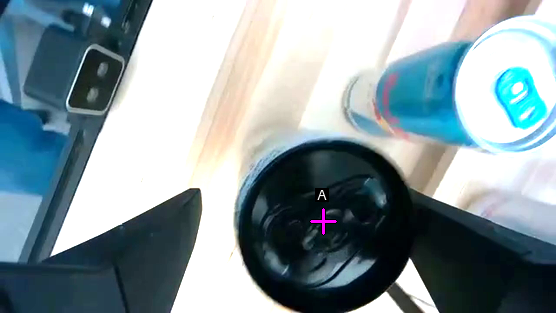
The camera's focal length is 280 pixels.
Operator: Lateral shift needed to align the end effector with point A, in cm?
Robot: 0.4 cm to the right.
